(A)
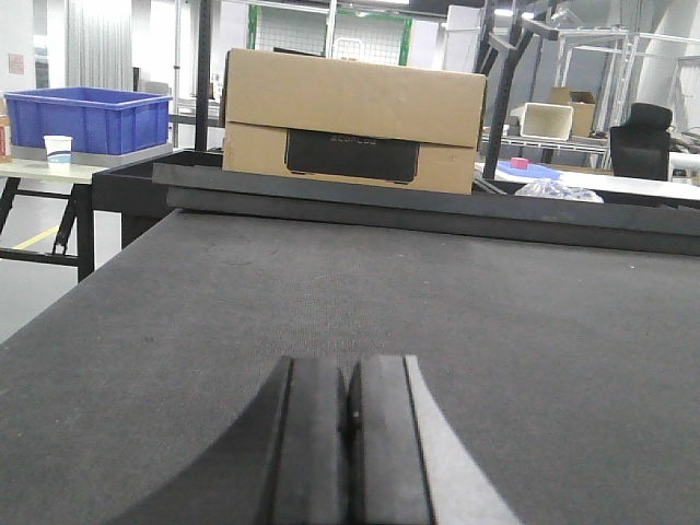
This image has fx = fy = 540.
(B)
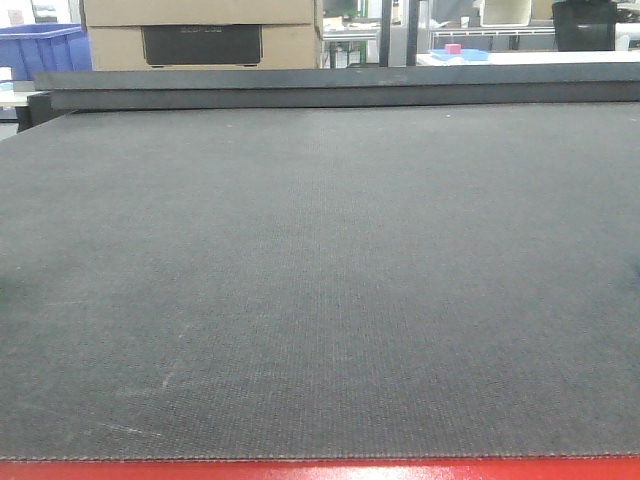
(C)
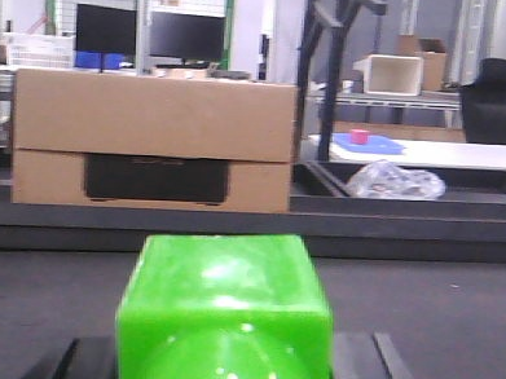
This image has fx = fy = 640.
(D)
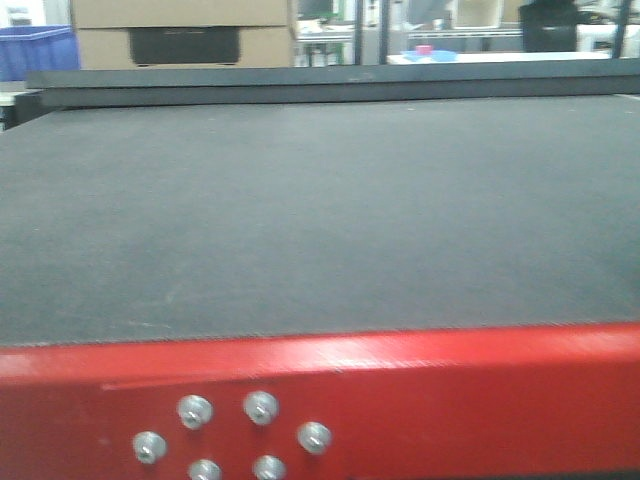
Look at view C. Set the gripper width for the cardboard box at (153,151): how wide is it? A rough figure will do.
Around 0.20 m
